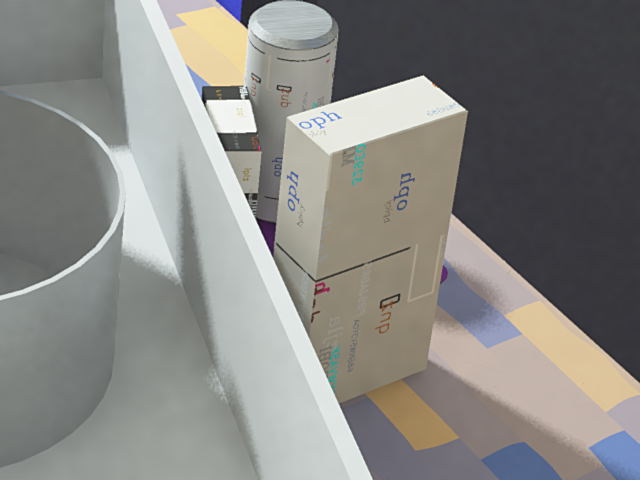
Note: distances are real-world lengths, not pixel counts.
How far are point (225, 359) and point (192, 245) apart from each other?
8.2cm

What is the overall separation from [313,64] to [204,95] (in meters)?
0.068

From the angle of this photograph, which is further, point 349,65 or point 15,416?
point 349,65

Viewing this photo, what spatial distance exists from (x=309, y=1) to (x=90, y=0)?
1495mm

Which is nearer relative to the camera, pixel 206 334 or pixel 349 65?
pixel 206 334

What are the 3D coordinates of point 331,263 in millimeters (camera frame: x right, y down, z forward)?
(6, 12, 1027)

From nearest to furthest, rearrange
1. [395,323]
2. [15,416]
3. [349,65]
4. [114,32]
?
[15,416] → [395,323] → [114,32] → [349,65]

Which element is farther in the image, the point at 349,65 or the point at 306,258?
the point at 349,65

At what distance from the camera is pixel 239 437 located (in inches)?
42.04

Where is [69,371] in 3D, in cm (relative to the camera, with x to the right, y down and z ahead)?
(-13.0, 6.8, 102.7)

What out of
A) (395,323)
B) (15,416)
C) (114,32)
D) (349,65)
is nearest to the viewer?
(15,416)

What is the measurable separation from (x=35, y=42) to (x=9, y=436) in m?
0.370

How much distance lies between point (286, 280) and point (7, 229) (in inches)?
7.80

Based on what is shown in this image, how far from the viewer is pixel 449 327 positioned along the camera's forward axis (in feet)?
3.821

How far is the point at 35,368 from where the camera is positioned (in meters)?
1.004

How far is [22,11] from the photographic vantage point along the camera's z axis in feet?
4.238

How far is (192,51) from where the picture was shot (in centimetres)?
138.4

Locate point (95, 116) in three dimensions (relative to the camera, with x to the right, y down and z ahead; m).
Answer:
(-0.148, -0.081, 1.303)

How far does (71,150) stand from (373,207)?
18.7cm

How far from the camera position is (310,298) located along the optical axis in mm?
1037

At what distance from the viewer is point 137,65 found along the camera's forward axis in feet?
4.022

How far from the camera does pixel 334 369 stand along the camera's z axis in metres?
1.079

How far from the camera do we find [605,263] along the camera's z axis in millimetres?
1579
